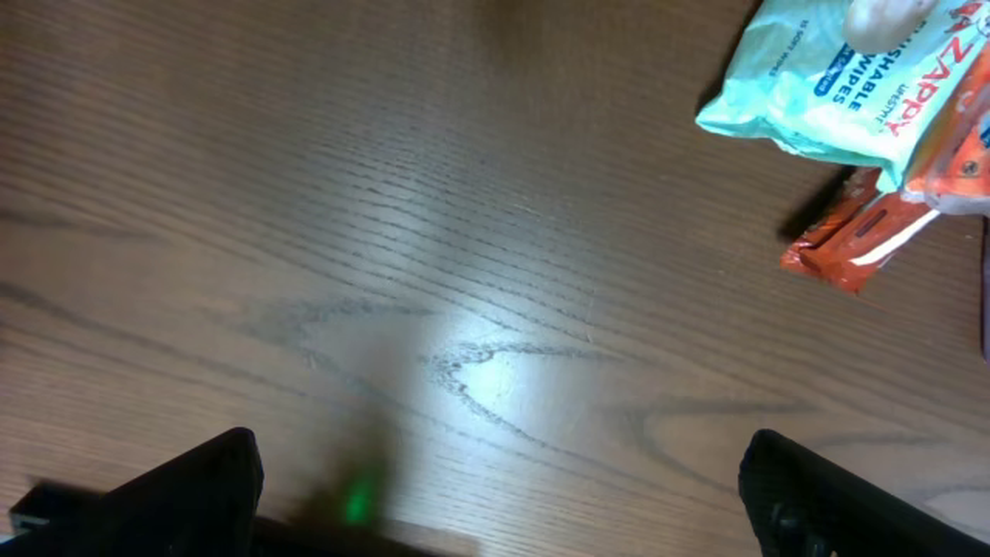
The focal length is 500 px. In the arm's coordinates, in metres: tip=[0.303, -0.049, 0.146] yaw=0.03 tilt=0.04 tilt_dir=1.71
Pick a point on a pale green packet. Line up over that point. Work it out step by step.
Pale green packet: pixel (840, 102)
Spot straight below the gripper: (499, 214)
Gap right in the picture ≈ 0.126 m
Gap up in the picture ≈ 0.056 m
Picture right, in the arm's axes = (cos(yaw), sin(yaw)) = (cos(0.03), sin(0.03)) = (1.000, 0.030)
Picture up, in the arm's axes = (-sin(yaw), cos(yaw)) = (-0.030, 1.000)
Move = gap right * picture right + gap up * picture up = 0.126 * (1.000, 0.030) + 0.056 * (-0.030, 1.000) = (0.124, 0.060) m
Goal = tip + move = (0.303, -0.049) + (0.124, 0.060) = (0.427, 0.011) m
Length of the move = sqrt(0.124^2 + 0.060^2) = 0.138 m
Lined up before moving (within 0.02 m)? 0.138 >= 0.02, so no
